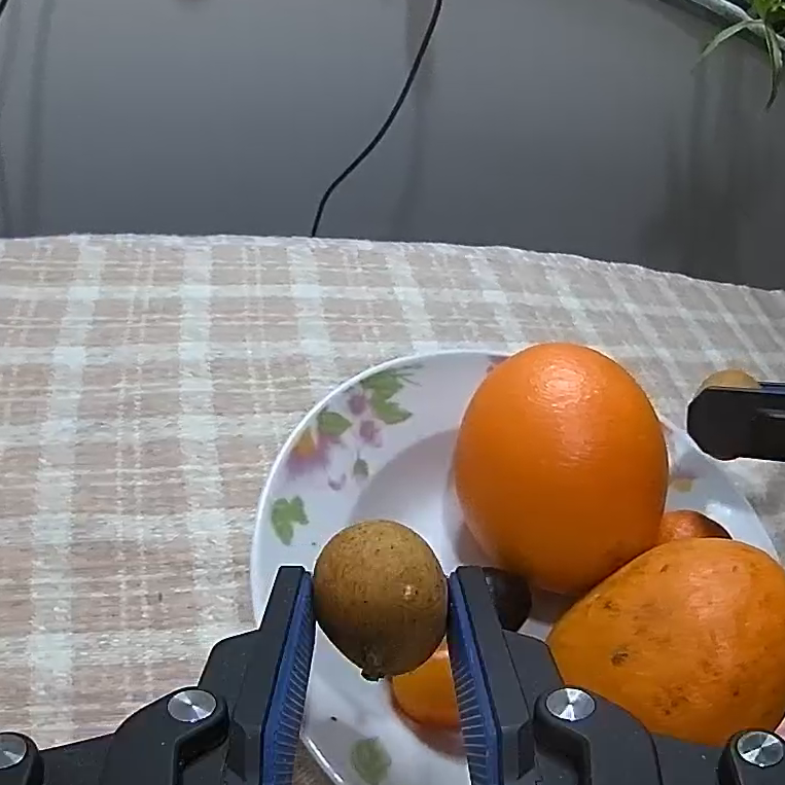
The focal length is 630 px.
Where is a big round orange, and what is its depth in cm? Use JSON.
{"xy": [559, 480], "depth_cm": 15.9}
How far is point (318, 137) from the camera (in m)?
0.412
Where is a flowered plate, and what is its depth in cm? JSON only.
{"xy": [327, 450], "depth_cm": 18.2}
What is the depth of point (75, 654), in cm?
14.8
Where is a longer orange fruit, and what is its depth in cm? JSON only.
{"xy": [682, 640], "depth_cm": 11.4}
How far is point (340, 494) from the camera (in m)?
0.179
